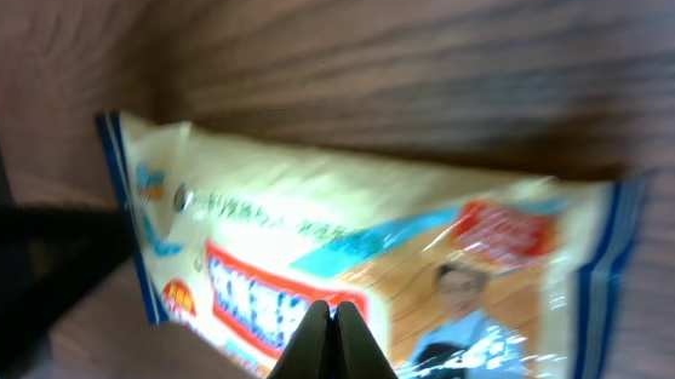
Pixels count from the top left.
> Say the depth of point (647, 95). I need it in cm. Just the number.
11.1
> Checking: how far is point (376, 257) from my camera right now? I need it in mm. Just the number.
143
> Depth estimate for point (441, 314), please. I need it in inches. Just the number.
5.4
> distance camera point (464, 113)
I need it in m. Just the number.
0.137
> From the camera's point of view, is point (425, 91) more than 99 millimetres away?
Yep.
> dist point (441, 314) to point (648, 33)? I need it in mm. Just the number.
104
